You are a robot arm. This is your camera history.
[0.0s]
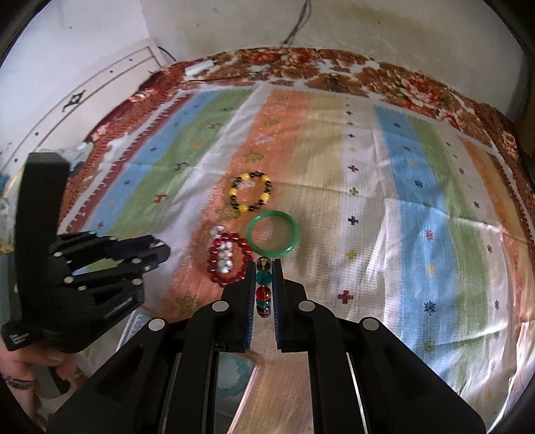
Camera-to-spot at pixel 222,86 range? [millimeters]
635 millimetres
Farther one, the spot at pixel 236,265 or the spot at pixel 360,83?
the spot at pixel 360,83
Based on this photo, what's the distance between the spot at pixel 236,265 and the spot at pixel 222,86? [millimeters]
674 millimetres
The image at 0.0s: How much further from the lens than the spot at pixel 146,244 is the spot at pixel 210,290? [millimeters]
70 millimetres
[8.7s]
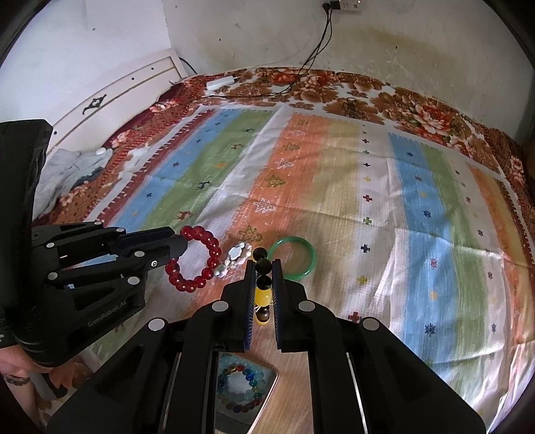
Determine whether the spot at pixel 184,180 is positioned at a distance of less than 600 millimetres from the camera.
yes
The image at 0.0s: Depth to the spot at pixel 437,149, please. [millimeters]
384 millimetres
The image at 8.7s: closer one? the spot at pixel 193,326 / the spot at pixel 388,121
the spot at pixel 193,326
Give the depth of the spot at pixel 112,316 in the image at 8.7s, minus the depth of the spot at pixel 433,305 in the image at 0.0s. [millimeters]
-134 millimetres
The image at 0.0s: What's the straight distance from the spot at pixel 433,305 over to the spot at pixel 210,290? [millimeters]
318 millimetres
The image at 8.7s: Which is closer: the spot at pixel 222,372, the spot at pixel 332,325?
the spot at pixel 332,325
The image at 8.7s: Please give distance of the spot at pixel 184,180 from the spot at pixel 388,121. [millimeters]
692 millimetres
